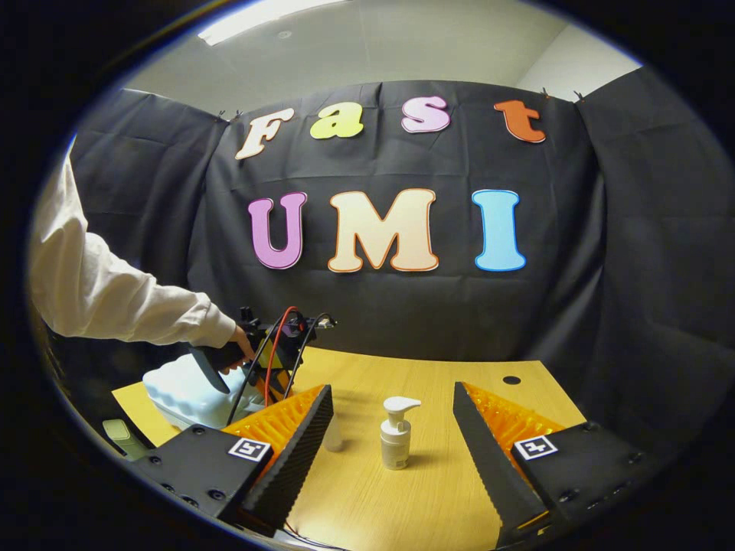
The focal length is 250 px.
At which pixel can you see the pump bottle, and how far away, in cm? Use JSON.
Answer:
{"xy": [396, 436], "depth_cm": 27.8}

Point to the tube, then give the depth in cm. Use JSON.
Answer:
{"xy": [333, 436], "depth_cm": 34.2}

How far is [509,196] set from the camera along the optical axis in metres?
0.693

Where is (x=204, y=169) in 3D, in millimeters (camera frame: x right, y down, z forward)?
(-867, -621, 947)

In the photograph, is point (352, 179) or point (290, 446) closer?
point (290, 446)

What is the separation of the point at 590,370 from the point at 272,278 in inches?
50.74

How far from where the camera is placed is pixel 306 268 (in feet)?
2.756

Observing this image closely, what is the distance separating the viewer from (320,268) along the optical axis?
0.828 meters

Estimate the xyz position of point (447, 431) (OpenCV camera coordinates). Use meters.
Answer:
(0.155, 0.368, 0.391)

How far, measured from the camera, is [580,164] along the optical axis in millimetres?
588

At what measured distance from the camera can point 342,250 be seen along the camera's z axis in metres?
0.811

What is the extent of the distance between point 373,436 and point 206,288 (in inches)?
38.16

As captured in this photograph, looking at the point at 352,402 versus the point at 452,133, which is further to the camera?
the point at 452,133

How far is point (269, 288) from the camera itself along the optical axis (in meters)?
0.879

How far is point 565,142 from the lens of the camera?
0.606m

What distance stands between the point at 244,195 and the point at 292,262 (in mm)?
443

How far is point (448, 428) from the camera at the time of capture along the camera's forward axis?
1.305 ft

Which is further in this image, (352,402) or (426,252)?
(426,252)

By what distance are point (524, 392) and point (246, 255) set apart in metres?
1.076
